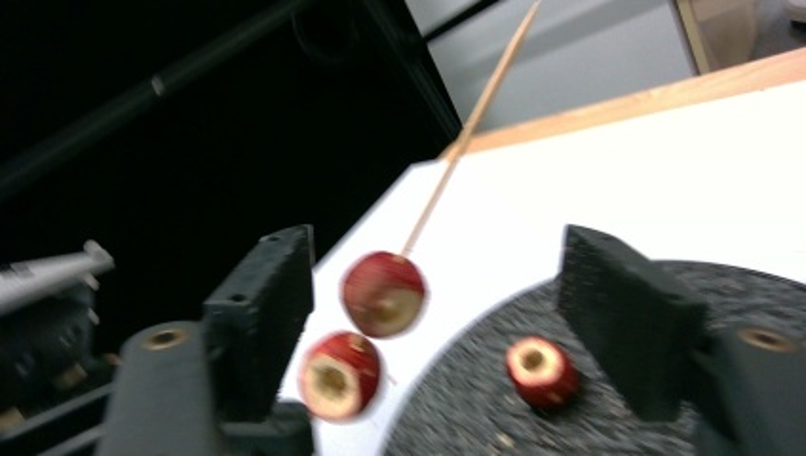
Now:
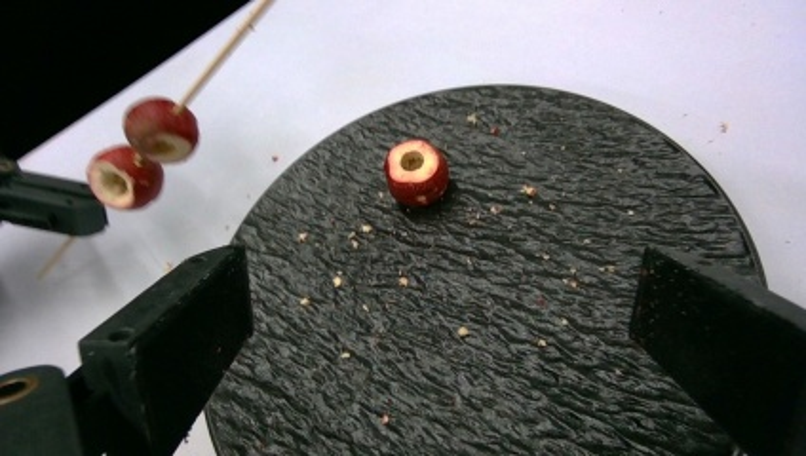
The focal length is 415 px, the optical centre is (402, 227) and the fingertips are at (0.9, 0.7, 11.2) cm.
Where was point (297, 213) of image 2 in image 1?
[430, 435]
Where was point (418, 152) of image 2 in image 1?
[537, 350]
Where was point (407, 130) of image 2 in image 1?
[518, 329]
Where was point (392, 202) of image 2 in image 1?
[524, 406]
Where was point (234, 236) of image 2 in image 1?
out of view
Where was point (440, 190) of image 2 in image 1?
[571, 386]
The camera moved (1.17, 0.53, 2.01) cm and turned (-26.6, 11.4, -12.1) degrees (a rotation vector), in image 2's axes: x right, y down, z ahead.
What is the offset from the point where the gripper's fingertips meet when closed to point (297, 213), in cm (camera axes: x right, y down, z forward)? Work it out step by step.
In image 1: (430, 435)
Lens distortion: small
With the camera's turn undone = (430, 435) rotated by (26.6, -11.4, 12.1) degrees = (327, 222)
Shift in x = 327 - 297 = 30 px
Pixels from centre = 327 - 402 = -75 px
Depth = (focal length * move right - pixels from centre * move ahead) / shift = (415 * 1.17 - (-75) * 2.01) / 30 = (485.55 - (-150.75)) / 30 = 636.3 / 30 = 21.2 cm
Right of the camera = (x - centre x) * depth / focal length = (297 - 402) * 21.2 / 415 = -5.4 cm
Down from the camera = (y - centre y) * depth / focal length = (213 - 227) * 21.2 / 415 = -0.7 cm
Offset = (right, down, depth) - fingertips = (-5.4, -0.7, 21.2) - (0.9, 0.7, 11.2) = (-6.3, -1.4, 10.0) cm
Between the fingers? no
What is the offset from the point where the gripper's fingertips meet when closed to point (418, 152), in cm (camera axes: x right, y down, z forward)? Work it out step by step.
In image 1: (537, 350)
Lens distortion: small
With the camera's turn undone = (537, 350) rotated by (26.6, -11.4, 12.1) degrees = (440, 168)
Shift in x = 440 - 418 = 22 px
Pixels from centre = 440 - 402 = 38 px
Depth = (focal length * move right - pixels from centre * move ahead) / shift = (415 * 1.17 - 38 * 2.01) / 22 = (485.55 - 76.38) / 22 = 409.17 / 22 = 18.6 cm
Right of the camera = (x - centre x) * depth / focal length = (418 - 402) * 18.6 / 415 = 0.7 cm
Down from the camera = (y - centre y) * depth / focal length = (152 - 227) * 18.6 / 415 = -3.4 cm
Offset = (right, down, depth) - fingertips = (0.7, -3.4, 18.6) - (0.9, 0.7, 11.2) = (-0.2, -4.1, 7.4) cm
Between the fingers? no
